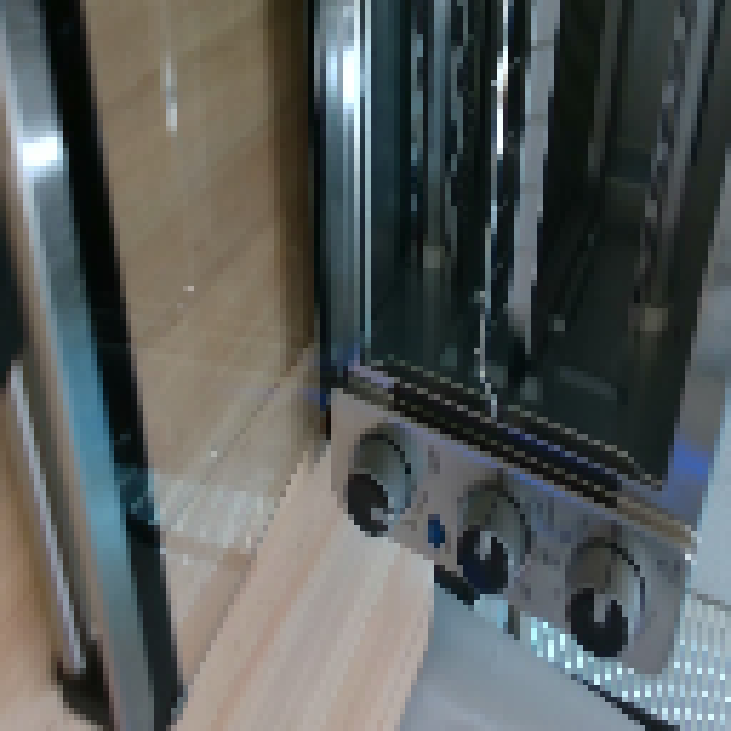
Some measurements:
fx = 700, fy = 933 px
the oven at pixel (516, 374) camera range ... 39 centimetres
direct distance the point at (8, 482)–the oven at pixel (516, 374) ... 25 centimetres
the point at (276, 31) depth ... 32 centimetres
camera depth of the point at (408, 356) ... 40 centimetres
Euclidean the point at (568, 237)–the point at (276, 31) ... 24 centimetres
